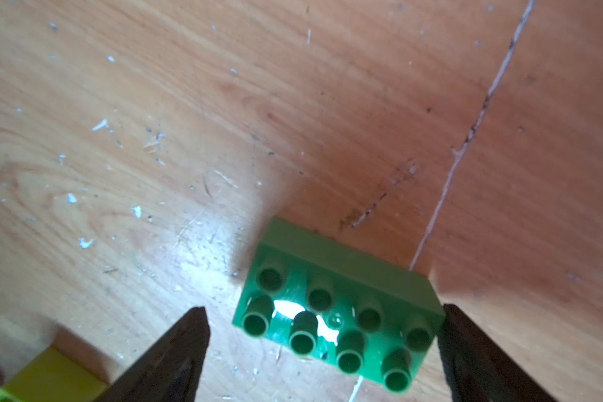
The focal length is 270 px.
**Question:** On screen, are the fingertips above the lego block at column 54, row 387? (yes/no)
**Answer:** Yes.

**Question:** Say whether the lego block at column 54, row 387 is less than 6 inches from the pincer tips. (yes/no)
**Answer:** Yes.

